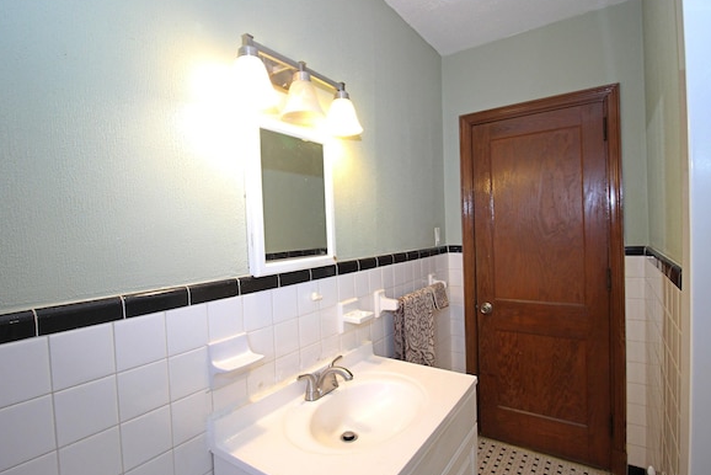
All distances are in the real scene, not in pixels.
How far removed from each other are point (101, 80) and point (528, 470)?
8.17 ft

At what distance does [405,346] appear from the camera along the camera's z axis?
63.5 inches

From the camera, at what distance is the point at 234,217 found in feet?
3.35

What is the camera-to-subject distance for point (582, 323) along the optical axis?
1.88 meters

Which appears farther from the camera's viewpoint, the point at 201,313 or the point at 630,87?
the point at 630,87

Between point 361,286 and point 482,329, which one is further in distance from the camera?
point 482,329

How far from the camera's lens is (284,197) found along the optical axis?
1.19 metres

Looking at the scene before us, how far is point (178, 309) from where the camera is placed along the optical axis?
0.87m

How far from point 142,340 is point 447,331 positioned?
182 cm

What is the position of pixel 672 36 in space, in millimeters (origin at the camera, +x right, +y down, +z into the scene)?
(860, -544, 921)

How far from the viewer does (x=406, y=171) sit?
1845 mm

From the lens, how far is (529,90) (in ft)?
6.51

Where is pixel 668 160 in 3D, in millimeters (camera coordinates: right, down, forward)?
(988, -241, 1063)

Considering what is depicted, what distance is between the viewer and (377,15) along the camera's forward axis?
166 centimetres

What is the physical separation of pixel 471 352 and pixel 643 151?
1445 millimetres

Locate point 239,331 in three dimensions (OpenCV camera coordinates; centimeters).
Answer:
(-34, 28, 100)

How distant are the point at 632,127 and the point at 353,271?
1.62 metres

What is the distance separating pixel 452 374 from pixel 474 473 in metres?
0.39

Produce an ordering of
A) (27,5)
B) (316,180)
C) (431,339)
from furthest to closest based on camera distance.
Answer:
1. (431,339)
2. (316,180)
3. (27,5)

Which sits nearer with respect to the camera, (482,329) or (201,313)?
(201,313)

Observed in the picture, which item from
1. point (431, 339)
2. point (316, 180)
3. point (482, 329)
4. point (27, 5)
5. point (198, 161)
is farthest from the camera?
point (482, 329)

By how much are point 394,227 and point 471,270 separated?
752 millimetres

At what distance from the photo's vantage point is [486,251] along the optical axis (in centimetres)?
213
